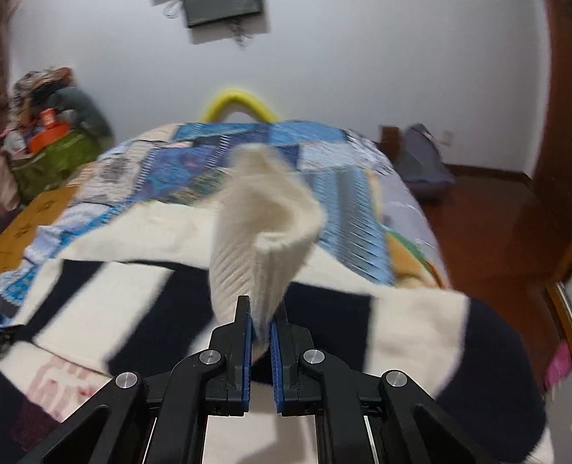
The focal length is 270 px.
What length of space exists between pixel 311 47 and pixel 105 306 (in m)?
1.412

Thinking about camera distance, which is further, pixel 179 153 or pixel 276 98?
pixel 276 98

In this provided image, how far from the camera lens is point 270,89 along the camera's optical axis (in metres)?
1.290

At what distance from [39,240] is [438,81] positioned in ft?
6.125

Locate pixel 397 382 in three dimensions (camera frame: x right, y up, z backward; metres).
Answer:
(0.034, -0.043, -0.064)

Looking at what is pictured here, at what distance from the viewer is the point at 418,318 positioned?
209 mm

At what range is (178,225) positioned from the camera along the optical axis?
0.292 m

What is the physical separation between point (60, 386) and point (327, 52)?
4.990 feet

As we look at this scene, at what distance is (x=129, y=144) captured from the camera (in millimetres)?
679

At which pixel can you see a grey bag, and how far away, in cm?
(419, 161), 120.1 cm

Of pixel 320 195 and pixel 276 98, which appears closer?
pixel 320 195

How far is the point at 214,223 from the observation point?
29.2cm

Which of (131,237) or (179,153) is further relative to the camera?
(179,153)

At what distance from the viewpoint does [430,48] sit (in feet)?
3.442

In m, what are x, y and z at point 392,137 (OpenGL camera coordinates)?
(0.361, 0.314, -0.801)

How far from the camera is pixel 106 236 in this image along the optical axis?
291mm

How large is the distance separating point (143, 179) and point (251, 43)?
40.11 inches

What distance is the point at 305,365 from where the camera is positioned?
0.238ft

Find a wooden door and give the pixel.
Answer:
[570, 136]
